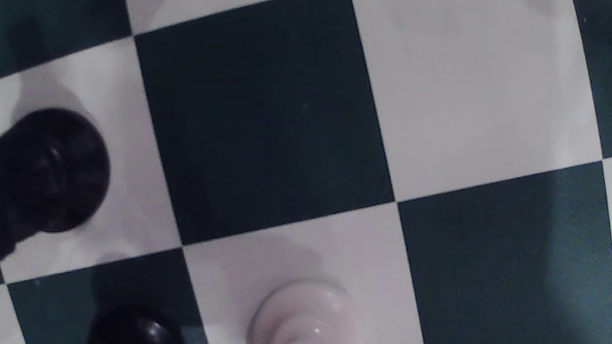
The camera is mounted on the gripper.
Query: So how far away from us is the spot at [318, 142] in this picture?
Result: 0.119 m
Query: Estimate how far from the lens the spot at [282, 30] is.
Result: 0.117 m
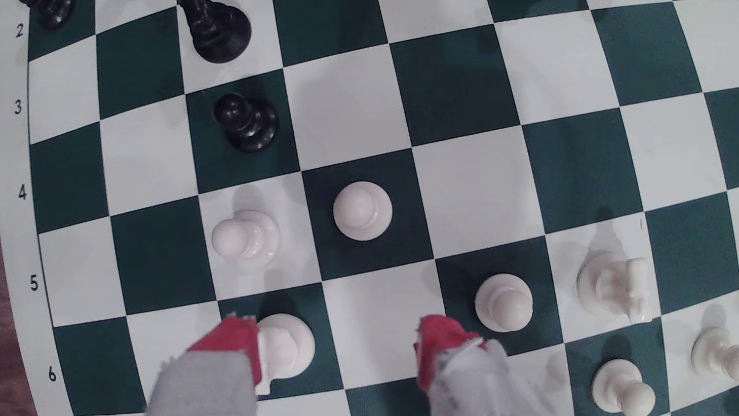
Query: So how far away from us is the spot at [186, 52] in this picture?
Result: 0.215 m
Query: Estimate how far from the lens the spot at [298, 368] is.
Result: 0.194 m
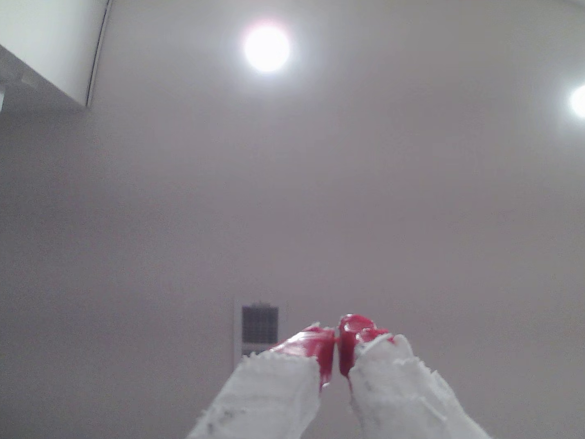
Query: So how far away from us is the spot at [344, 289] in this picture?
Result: 1.290 m
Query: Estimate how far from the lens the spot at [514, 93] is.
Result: 1.340 m
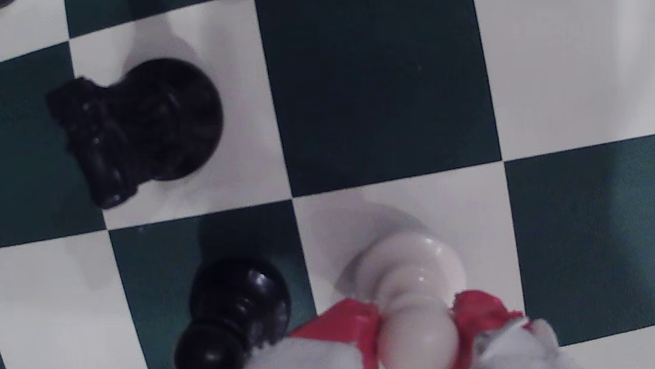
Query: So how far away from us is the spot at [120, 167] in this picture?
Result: 0.097 m
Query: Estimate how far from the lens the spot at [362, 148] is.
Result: 0.127 m
